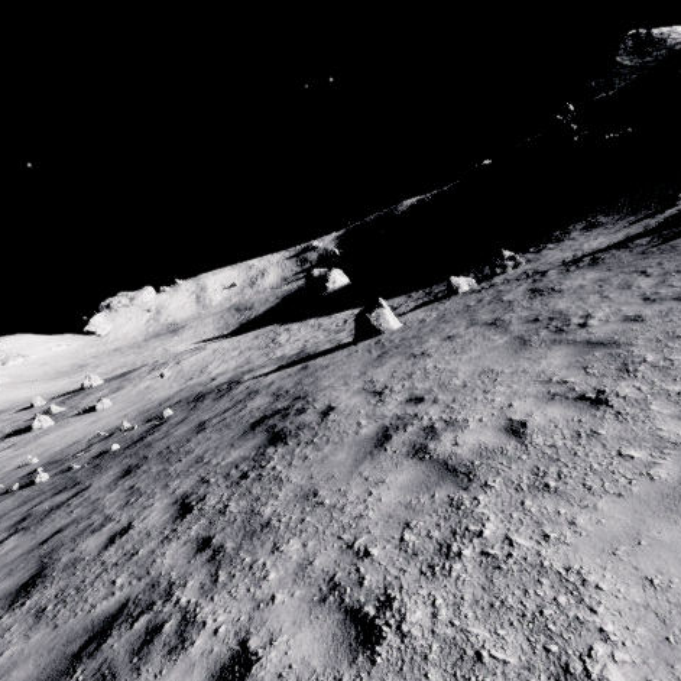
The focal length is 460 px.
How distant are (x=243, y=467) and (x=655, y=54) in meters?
64.0

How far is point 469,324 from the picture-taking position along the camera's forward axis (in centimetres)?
1249

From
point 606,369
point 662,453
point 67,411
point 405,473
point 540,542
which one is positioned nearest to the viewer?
point 540,542

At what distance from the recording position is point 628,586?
11.1ft

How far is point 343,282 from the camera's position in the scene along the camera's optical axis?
141 feet

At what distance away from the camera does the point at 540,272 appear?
55.3 ft

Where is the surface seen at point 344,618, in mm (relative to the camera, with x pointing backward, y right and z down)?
(-3895, 20, 2176)

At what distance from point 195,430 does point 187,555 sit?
6.80 metres

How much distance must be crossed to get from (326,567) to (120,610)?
2333 mm

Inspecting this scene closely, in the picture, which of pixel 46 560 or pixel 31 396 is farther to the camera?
pixel 31 396

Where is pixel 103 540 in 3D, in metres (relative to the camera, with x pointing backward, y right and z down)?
(-7.00, -3.54, 2.93)

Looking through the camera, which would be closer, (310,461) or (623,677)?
(623,677)

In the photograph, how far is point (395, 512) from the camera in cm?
511

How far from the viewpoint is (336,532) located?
5.10m

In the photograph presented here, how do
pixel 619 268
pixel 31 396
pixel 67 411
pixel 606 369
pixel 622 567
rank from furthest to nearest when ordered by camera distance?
pixel 31 396
pixel 67 411
pixel 619 268
pixel 606 369
pixel 622 567

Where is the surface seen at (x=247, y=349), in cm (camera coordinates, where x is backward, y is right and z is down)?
(-3418, -694, 54)

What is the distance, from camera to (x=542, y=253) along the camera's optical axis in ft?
77.8

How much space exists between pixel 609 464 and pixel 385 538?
2.28 metres

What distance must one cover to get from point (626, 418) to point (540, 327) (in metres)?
4.79

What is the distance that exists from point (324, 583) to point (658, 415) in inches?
156

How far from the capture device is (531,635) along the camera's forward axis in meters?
3.25

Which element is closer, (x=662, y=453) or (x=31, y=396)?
(x=662, y=453)

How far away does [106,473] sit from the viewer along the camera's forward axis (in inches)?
436
